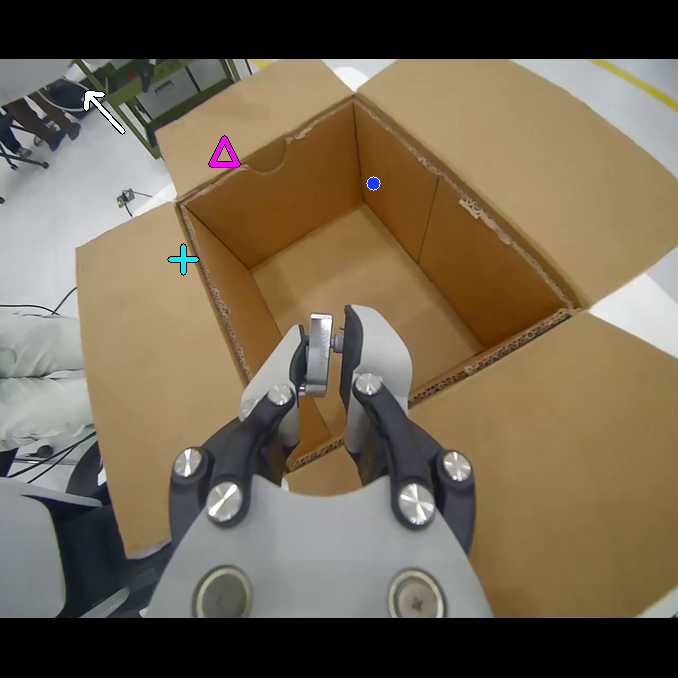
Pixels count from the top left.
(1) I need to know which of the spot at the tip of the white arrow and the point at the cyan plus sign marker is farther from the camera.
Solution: The spot at the tip of the white arrow is further away.
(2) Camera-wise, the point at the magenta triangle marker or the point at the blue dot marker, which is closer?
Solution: I'd say the point at the magenta triangle marker.
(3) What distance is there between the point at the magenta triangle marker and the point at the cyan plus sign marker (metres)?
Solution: That's roughly 0.139 m.
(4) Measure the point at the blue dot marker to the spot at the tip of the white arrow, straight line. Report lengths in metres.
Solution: About 3.198 m.
